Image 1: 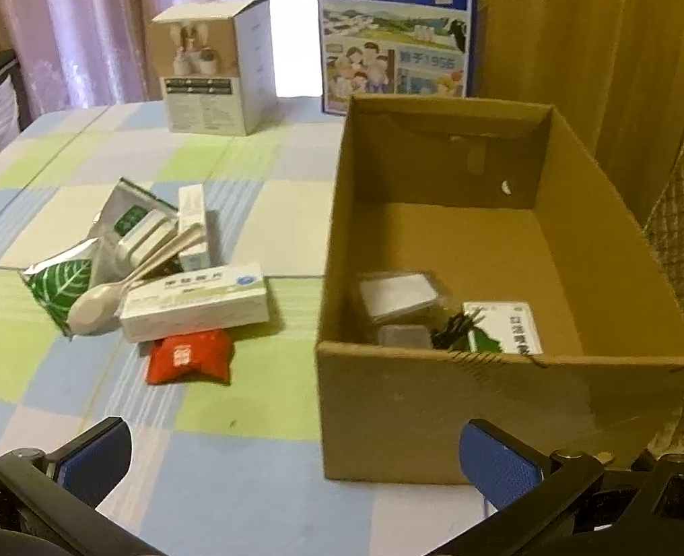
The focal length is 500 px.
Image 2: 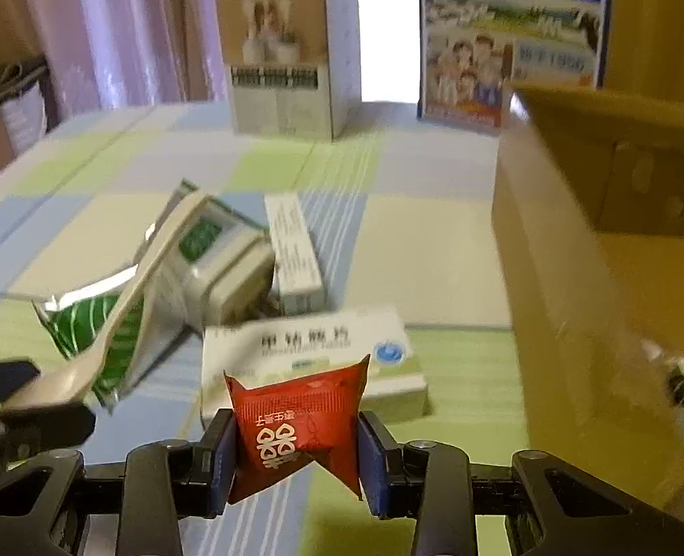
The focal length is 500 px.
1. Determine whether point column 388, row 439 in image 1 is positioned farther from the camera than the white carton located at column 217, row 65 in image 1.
no
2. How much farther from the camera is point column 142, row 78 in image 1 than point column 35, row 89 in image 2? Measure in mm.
235 millimeters
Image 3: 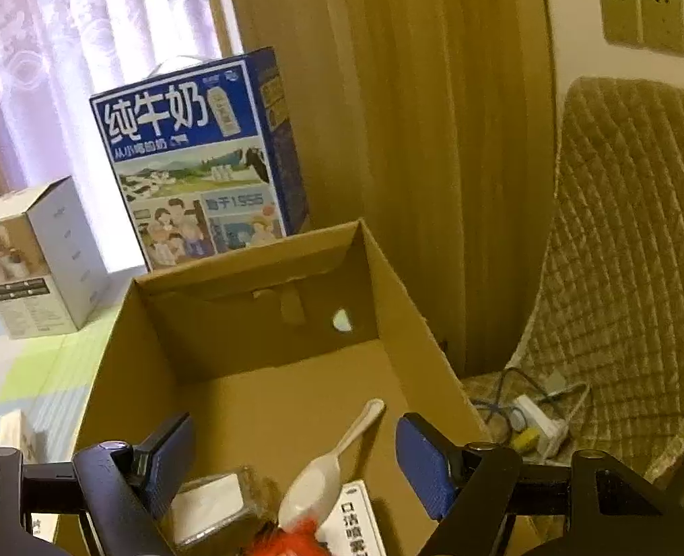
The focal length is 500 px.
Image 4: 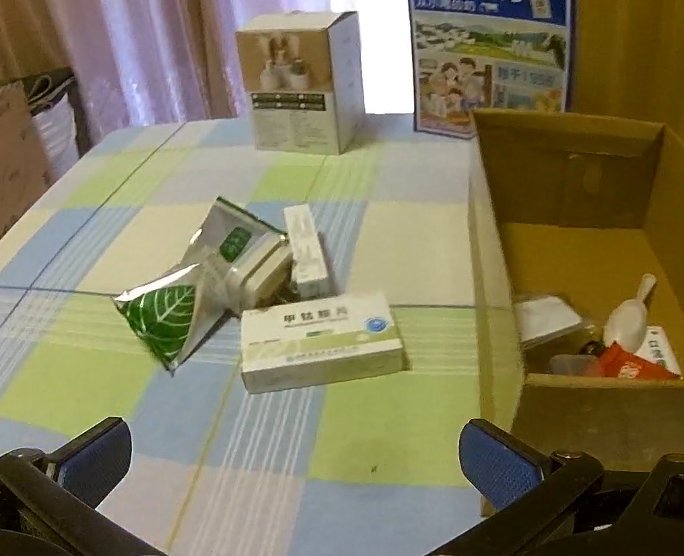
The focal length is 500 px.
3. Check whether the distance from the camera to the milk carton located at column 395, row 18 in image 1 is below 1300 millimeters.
yes
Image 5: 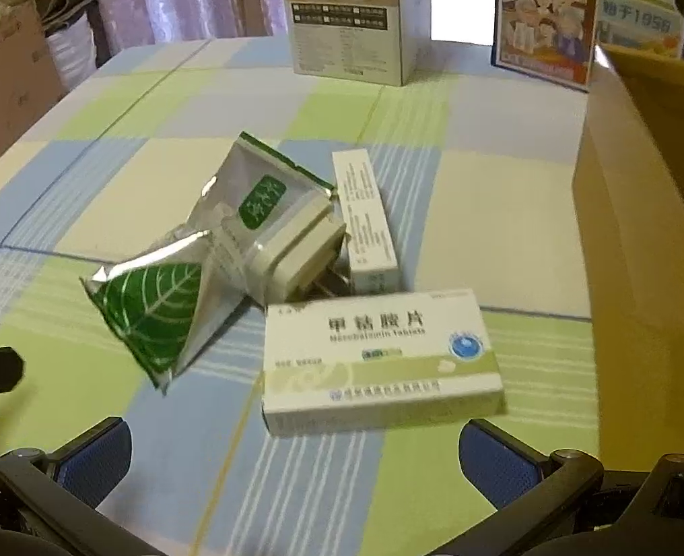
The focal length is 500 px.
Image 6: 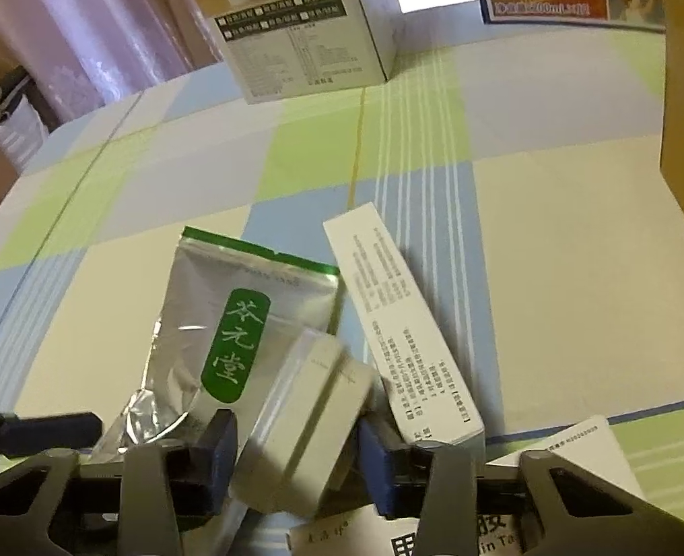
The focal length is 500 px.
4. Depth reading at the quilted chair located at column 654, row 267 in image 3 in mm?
approx. 557 millimeters
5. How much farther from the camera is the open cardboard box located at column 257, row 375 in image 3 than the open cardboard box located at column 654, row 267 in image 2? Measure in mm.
103 millimeters
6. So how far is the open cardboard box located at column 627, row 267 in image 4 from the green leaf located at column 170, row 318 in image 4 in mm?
approx. 433 millimeters
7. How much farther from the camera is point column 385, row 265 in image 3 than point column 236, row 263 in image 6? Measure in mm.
133 millimeters
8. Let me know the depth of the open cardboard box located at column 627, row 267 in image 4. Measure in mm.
approx. 446 millimeters
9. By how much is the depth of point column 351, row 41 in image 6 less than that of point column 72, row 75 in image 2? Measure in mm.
1067 millimeters
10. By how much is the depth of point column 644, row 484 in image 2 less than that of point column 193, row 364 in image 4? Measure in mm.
287 millimeters
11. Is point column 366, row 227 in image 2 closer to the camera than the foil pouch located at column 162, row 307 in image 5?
no
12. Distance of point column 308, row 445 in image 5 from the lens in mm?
approx. 246 millimeters
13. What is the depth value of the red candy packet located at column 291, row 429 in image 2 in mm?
approx. 127 millimeters
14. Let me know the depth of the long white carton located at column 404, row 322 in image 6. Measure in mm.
approx. 185 millimeters
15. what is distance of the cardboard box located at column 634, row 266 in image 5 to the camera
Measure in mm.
approx. 213 millimeters
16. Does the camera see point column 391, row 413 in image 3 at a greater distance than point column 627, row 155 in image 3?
no
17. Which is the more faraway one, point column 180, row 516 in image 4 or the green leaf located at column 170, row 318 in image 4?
the green leaf located at column 170, row 318 in image 4
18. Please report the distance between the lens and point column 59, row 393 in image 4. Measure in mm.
approx. 377 millimeters
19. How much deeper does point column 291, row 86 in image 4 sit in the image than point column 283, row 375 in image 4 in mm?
approx. 263 millimeters
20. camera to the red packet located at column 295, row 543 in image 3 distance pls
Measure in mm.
approx. 264 millimeters
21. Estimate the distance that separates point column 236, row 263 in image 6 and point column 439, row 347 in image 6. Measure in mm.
approx. 110 millimeters
